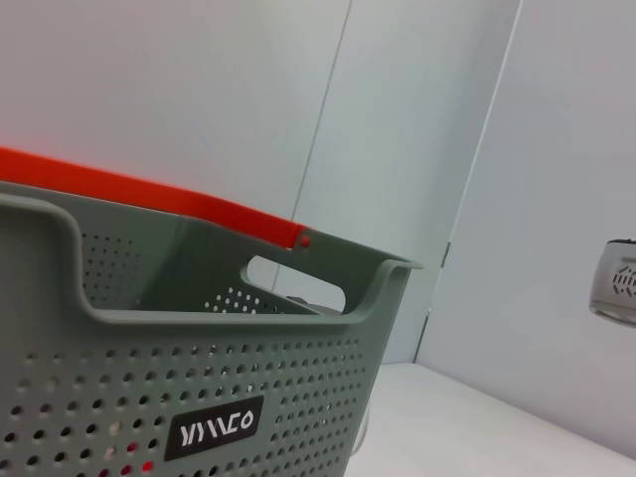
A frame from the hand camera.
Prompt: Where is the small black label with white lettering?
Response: The black label is on the outer side of the basket.

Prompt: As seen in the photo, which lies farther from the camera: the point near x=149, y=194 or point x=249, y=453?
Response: The point near x=149, y=194

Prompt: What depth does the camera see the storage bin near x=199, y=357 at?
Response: 0.265 m

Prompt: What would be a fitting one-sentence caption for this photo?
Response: A grey-green perforated basket with a red handle stands on a white surface in front of pale panels.

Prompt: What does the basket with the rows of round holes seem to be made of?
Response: Moulded plastic

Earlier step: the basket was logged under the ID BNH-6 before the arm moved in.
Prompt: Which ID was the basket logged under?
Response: BNH-6

